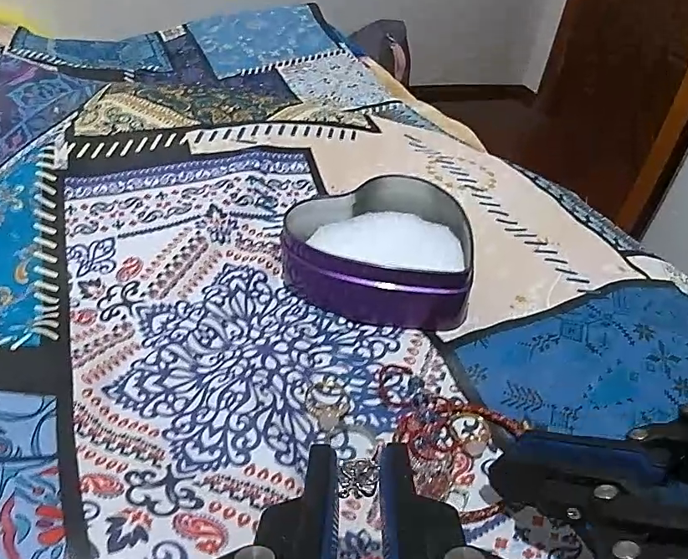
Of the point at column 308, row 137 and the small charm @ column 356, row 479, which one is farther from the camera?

The point at column 308, row 137 is the more distant one.

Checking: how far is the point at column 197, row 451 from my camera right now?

The point at column 197, row 451 sits about 18cm away.

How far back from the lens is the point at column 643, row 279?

It's about 29cm away.

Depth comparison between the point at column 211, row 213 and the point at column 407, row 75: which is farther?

The point at column 407, row 75, by depth.

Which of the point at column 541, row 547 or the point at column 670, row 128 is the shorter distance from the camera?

Closer: the point at column 541, row 547

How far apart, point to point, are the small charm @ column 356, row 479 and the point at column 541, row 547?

Around 7cm, point to point.

